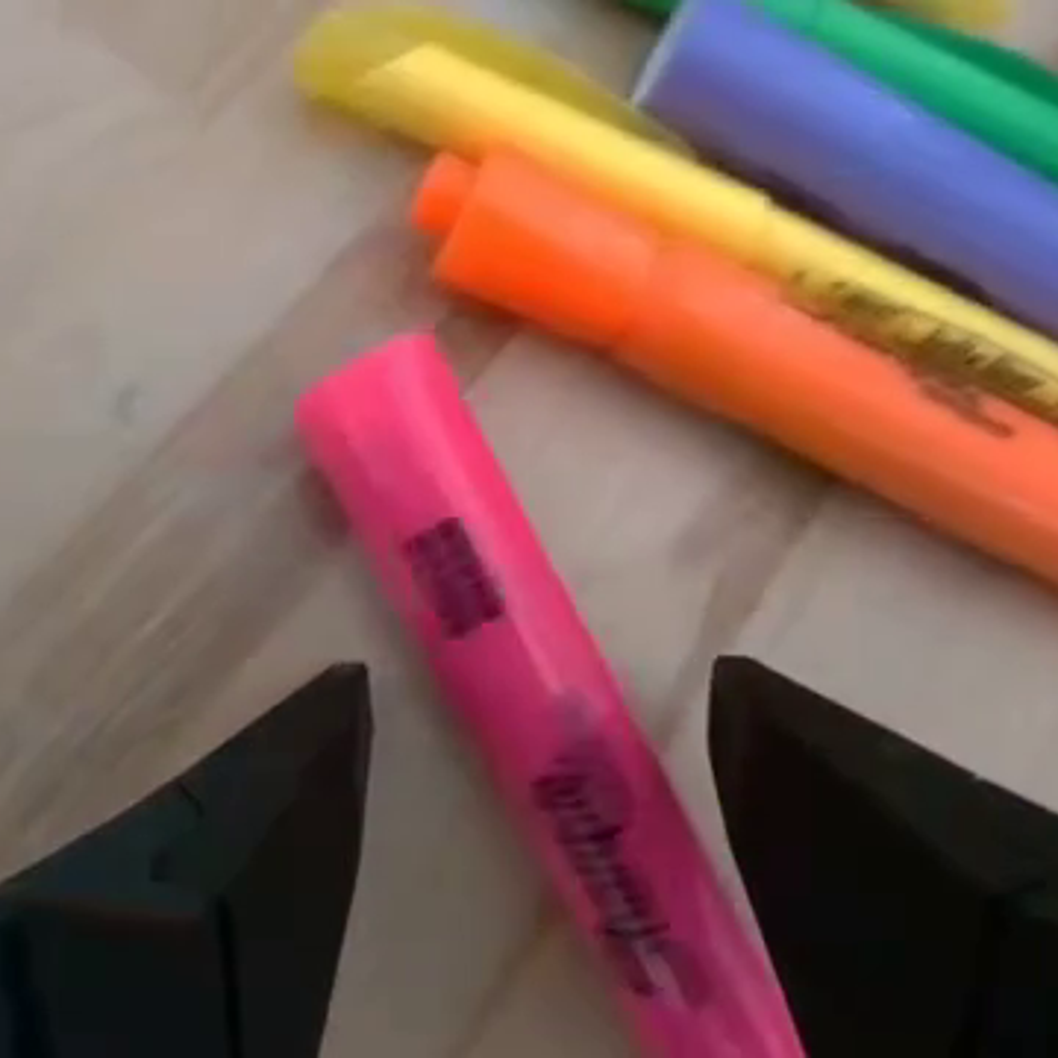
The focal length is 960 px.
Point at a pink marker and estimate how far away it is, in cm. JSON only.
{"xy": [392, 436], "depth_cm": 10.5}
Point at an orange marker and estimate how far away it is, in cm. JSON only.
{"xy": [548, 254], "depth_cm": 11.5}
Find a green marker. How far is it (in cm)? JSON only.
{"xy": [968, 77], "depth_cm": 12.8}
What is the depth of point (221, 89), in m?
0.123
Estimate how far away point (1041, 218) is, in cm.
12.9
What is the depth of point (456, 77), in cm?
11.9
